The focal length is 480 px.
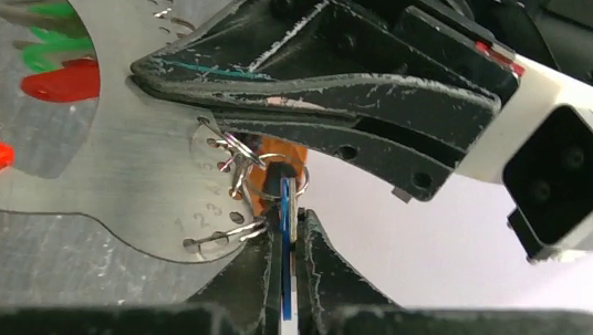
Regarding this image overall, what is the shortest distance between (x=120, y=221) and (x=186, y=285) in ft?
1.887

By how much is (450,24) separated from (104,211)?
0.454 feet

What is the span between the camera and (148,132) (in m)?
0.141

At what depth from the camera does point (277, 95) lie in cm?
15.4

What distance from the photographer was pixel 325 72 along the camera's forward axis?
0.570ft

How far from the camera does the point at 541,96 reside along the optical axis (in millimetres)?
179

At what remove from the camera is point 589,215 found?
0.537ft

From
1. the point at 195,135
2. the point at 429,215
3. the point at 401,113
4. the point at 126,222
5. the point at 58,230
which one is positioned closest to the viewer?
the point at 126,222

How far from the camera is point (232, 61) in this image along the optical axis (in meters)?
0.159

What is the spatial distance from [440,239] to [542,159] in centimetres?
75.0

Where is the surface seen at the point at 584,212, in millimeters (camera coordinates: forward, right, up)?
(165, 100, -16)

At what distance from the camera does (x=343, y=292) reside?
84 millimetres

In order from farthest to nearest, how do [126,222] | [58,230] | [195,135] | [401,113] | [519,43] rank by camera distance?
1. [58,230]
2. [519,43]
3. [401,113]
4. [195,135]
5. [126,222]

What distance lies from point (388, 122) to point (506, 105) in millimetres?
48

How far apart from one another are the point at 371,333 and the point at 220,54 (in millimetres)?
139

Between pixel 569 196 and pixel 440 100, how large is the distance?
0.193 feet

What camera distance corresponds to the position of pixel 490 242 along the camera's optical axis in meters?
0.872

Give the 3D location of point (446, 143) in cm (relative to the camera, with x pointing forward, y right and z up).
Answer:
(17.6, 5.5, 0.9)

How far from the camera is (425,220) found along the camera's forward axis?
928 mm

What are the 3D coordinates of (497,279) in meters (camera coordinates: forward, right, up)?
(0.832, 0.350, -0.194)

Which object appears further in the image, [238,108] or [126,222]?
[238,108]

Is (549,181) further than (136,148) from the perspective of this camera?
Yes

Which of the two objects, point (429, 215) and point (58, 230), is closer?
point (58, 230)
